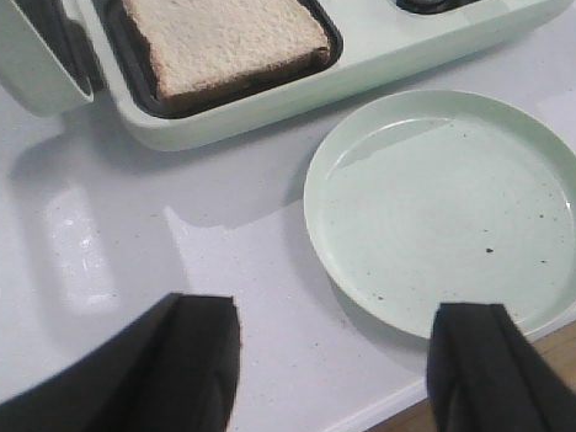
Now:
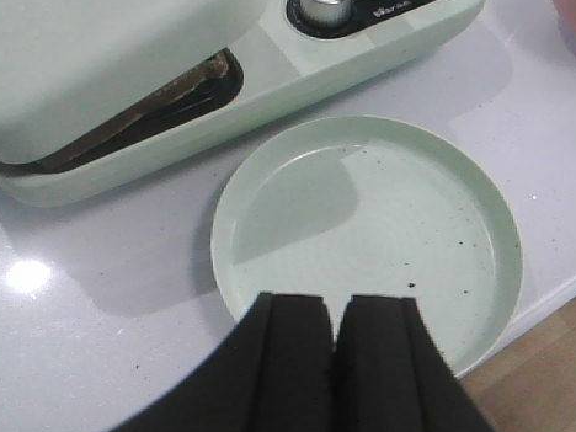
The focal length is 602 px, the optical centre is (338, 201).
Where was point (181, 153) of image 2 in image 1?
[283, 112]
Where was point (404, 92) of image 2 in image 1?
[494, 73]
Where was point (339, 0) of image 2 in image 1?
out of view
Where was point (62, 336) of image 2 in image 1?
[169, 265]
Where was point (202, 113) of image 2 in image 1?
[305, 76]
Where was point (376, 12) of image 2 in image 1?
out of view
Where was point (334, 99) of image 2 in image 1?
[425, 75]
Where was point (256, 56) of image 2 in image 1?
[357, 27]
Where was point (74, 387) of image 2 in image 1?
hidden
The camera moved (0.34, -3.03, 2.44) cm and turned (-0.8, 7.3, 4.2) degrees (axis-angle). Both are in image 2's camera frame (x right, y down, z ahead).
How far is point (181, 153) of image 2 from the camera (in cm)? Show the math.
Same point in image 1: (283, 112)
Lens distortion: small
With the camera's turn undone = (283, 112) rotated by (0.8, -7.3, -4.2) degrees = (197, 109)
Parallax in y = 109 − 153 = -44 px
Pixels from centre = 109 − 201 = -92 px
Depth = (focal length × move down − pixels from centre × move ahead) ÷ parallax = (602 × (-3.03) − (-92) × 2.44) ÷ (-44) = (-1824.06 − (-224.48)) ÷ (-44) = -1599.58 ÷ (-44) = 36.4 cm
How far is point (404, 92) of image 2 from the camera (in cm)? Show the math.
Same point in image 1: (494, 73)
Lens distortion: small
With the camera's turn undone = (494, 73) rotated by (0.8, -7.3, -4.2) degrees = (405, 59)
Parallax in y = 59 − 92 = -33 px
Pixels from centre = 59 − 201 = -142 px
Depth = (focal length × move down − pixels from centre × move ahead) ÷ parallax = (602 × (-3.03) − (-142) × 2.44) ÷ (-33) = (-1824.06 − (-346.48)) ÷ (-33) = -1477.58 ÷ (-33) = 44.8 cm
